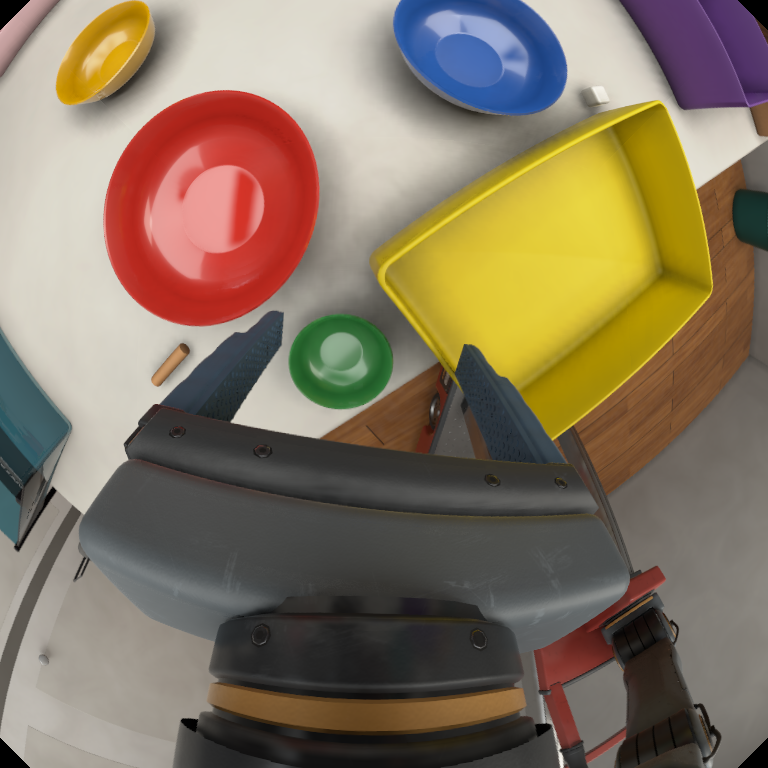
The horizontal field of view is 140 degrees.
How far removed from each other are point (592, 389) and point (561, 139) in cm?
23.0

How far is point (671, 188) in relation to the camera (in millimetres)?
179

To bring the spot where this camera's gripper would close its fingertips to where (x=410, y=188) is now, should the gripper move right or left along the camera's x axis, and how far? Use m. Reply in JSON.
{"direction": "right", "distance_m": 0.030}

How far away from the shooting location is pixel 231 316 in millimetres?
209

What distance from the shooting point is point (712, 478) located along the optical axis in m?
1.28

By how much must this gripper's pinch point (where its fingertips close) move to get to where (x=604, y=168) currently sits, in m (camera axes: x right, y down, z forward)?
(0.240, -0.200, 0.012)

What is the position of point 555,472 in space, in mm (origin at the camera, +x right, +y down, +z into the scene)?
(52, 27, 83)

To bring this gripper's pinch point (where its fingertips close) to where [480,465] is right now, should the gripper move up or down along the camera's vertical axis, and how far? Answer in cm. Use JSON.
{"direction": "down", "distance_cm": 4.9}

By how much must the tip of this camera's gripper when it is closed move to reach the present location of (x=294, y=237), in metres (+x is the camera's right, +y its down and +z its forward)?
(-0.061, -0.085, 0.011)

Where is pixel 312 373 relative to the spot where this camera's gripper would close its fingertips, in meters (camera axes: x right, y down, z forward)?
(-0.060, 0.017, 0.084)

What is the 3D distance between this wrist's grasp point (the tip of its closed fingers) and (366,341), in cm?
8.0

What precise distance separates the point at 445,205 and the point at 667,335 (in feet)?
0.86

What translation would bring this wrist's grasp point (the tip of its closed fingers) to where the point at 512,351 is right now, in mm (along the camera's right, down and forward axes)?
(143, -7, 106)

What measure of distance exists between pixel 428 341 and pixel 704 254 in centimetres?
33.3

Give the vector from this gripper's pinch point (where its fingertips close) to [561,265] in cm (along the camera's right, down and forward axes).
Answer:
(18.9, -9.4, 6.4)

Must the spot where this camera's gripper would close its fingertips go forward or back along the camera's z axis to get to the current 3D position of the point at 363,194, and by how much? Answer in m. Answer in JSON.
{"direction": "forward", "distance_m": 0.024}

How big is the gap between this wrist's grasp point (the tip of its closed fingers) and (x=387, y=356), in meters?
0.07

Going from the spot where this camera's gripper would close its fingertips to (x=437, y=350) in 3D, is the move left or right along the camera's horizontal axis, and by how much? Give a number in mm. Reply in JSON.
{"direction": "right", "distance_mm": 44}

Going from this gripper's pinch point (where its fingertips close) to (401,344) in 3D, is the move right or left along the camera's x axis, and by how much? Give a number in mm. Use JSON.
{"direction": "right", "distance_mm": 24}

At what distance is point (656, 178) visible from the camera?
18.9 cm
